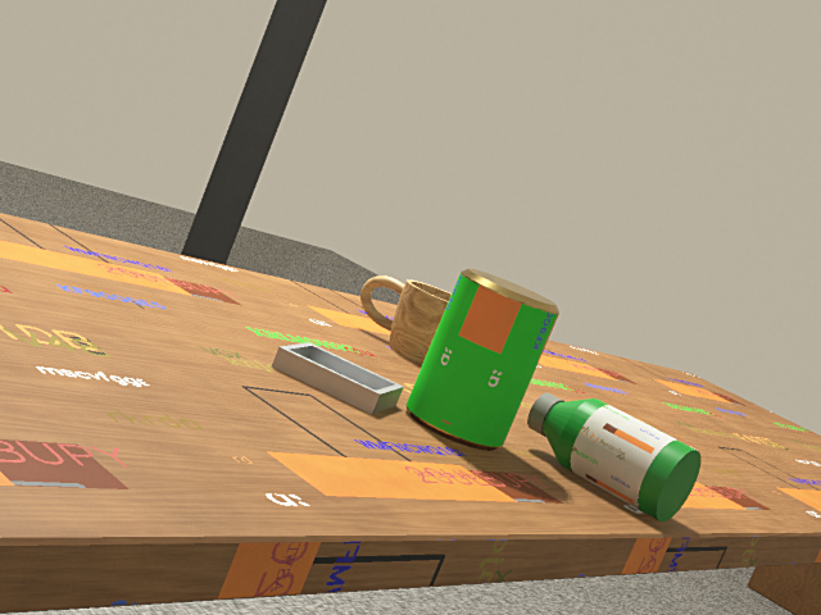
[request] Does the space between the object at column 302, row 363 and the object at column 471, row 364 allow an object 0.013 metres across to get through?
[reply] no
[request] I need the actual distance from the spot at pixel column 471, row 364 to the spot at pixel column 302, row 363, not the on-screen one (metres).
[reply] 0.114
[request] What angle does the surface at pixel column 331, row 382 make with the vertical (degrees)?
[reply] 0
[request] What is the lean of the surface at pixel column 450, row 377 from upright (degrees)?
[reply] 0
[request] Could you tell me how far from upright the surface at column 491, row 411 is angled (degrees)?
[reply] 0
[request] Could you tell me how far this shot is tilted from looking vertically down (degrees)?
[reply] 83
